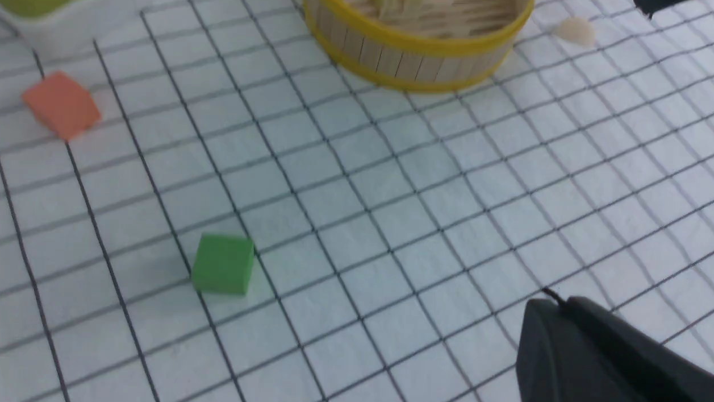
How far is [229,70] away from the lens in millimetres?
497

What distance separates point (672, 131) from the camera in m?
0.547

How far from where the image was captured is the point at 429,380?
379 millimetres

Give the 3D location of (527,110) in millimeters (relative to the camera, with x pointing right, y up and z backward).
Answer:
(176, 93, -530)

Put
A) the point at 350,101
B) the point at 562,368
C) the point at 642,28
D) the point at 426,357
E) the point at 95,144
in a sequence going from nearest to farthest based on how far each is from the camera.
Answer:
the point at 562,368
the point at 426,357
the point at 95,144
the point at 350,101
the point at 642,28

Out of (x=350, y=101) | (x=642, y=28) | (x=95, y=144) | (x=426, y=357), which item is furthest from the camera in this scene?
(x=642, y=28)

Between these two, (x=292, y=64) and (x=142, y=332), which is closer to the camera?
(x=142, y=332)

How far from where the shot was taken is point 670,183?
0.511 metres

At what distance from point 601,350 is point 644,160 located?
0.497 meters

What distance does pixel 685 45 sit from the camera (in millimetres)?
621

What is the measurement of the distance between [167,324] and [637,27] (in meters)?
0.616

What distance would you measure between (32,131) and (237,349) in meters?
0.256

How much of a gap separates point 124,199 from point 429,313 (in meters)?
0.260

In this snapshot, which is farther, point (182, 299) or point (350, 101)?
point (350, 101)

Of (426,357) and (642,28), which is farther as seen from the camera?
(642,28)

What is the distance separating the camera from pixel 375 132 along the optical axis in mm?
487

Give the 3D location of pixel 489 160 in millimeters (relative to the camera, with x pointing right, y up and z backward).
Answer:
(127, 39, -491)

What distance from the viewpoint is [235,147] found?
45.5 cm

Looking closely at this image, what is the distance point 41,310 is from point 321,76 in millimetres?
311

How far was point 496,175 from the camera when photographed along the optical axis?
0.483m

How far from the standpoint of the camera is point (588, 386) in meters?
0.084

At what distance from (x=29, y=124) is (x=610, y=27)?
2.037ft

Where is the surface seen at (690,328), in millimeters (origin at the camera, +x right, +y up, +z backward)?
(283, -108, -434)
